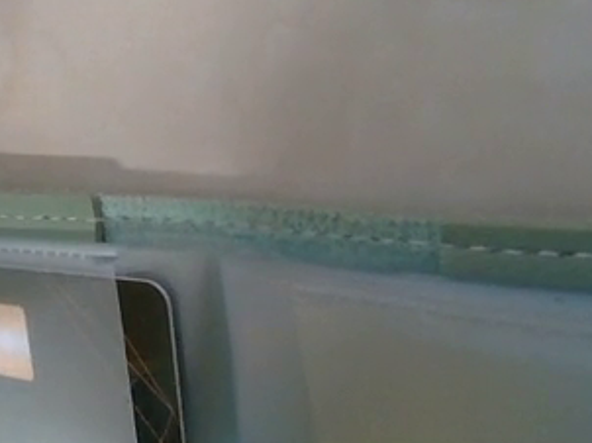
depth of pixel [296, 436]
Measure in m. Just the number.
0.086
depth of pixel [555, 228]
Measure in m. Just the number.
0.075
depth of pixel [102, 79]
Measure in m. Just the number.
0.094
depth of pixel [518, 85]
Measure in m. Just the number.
0.074
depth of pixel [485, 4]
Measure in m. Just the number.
0.073
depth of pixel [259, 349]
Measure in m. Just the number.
0.086
